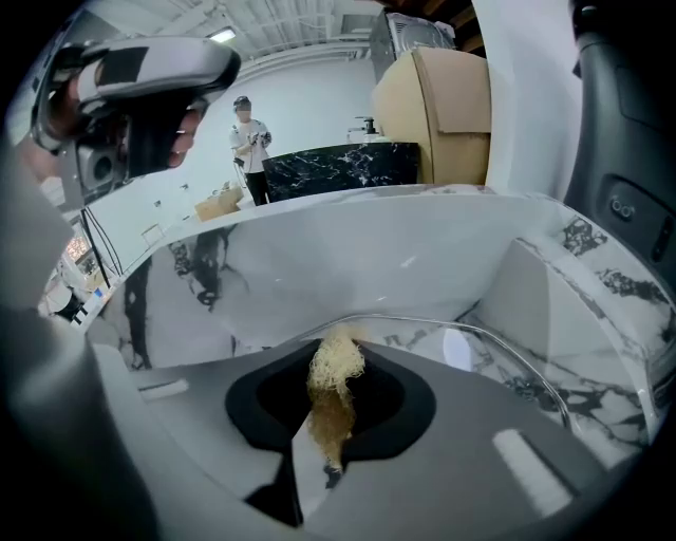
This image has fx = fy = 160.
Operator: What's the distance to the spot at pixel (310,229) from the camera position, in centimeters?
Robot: Approximately 9.4 cm
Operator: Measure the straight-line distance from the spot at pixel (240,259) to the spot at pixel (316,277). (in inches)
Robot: Approximately 2.2 in
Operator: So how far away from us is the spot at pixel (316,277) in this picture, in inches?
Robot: Approximately 4.6 in
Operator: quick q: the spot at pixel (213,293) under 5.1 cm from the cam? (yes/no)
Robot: No
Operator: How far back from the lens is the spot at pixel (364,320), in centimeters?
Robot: Approximately 16.0 cm
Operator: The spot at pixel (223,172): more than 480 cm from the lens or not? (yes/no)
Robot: No
